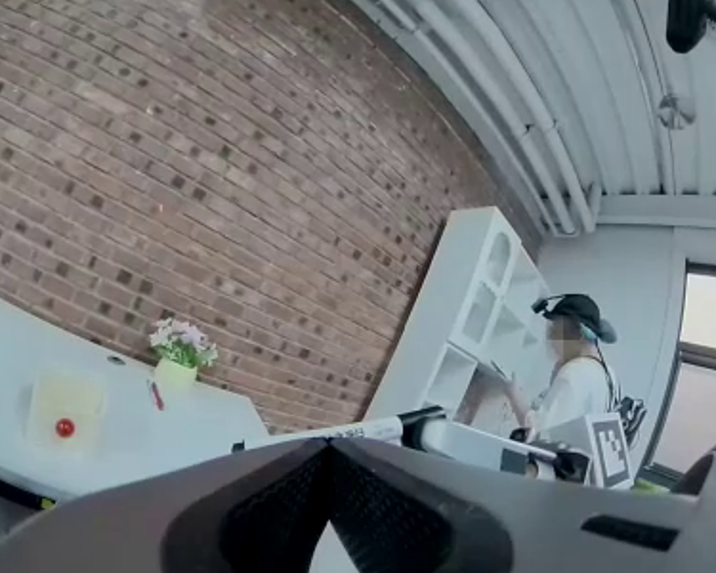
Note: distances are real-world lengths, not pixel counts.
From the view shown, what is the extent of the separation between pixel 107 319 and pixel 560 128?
2679 mm

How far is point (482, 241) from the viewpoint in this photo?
1.237 m

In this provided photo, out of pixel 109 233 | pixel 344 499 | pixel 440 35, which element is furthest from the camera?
pixel 440 35

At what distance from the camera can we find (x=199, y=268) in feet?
2.872

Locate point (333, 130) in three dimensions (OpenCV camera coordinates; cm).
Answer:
(-9.5, -64.6, 110.9)

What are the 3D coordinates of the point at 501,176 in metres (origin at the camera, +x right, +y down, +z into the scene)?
(1.011, -0.770, 1.874)

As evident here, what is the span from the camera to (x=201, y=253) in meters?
0.874

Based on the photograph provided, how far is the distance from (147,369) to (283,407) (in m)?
0.555

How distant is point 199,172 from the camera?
842 mm

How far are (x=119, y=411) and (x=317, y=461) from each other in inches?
25.84

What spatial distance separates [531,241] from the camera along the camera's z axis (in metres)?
2.208

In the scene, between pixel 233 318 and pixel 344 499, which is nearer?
pixel 344 499

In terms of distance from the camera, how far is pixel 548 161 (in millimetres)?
1679

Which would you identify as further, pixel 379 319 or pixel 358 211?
pixel 379 319

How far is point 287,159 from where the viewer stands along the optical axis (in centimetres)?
101.2

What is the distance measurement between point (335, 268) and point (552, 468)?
105.5 cm

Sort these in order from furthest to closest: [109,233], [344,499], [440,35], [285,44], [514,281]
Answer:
1. [514,281]
2. [440,35]
3. [285,44]
4. [109,233]
5. [344,499]

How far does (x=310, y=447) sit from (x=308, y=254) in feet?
3.399

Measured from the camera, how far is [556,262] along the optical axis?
85.27 inches

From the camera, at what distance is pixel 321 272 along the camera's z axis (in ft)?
3.741

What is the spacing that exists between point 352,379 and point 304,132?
3.519ft

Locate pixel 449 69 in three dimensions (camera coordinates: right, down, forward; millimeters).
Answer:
(495, -1129, 1286)

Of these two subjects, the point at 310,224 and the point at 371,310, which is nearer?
the point at 310,224
